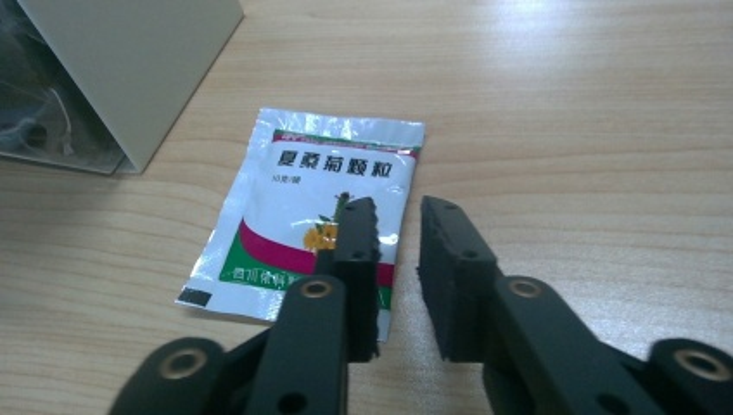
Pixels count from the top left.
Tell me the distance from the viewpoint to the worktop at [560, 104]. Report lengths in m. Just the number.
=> 0.145
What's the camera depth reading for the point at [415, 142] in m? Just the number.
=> 0.147
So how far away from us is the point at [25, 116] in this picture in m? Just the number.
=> 0.136
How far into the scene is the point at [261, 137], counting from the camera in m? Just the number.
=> 0.157
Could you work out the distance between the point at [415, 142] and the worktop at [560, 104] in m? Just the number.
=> 0.058
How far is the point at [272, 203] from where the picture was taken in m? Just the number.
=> 0.137
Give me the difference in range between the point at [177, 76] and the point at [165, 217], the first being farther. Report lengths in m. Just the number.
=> 0.030
